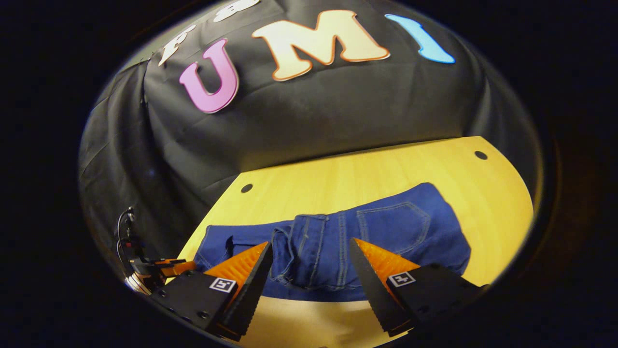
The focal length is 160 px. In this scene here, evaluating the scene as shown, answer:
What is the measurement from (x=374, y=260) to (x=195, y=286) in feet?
0.397

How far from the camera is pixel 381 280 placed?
0.073 meters

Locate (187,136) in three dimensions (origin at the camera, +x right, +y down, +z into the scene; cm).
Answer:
(-42.4, -21.6, 43.0)

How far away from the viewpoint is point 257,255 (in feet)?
0.385

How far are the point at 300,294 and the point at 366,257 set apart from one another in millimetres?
176

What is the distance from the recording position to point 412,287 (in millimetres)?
53

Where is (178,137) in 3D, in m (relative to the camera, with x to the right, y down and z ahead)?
(-0.459, -0.213, 0.414)

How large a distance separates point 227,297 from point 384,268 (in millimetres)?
99

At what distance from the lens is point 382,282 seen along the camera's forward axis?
71mm

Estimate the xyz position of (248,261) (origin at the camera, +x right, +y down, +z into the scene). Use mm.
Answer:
(-43, 64, 106)

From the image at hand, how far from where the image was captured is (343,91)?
30.6 cm

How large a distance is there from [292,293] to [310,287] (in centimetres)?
3.5

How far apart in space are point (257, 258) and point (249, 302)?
0.047m

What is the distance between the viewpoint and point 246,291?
0.069 m

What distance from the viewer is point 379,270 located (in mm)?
85

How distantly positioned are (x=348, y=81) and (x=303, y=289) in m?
0.487

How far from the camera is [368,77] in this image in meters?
0.265

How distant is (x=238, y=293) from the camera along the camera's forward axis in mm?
65
